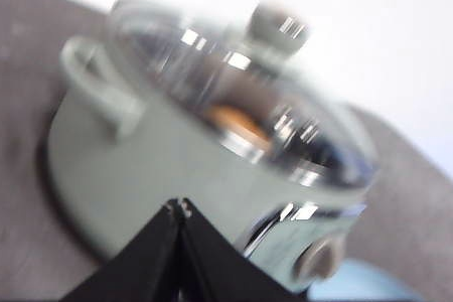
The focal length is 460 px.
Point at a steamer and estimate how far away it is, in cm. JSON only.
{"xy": [181, 181], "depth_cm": 26.9}
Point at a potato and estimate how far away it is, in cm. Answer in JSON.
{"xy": [237, 118], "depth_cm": 39.6}
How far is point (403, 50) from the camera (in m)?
1.05
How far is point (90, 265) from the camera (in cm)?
31.8
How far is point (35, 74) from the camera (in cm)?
50.6
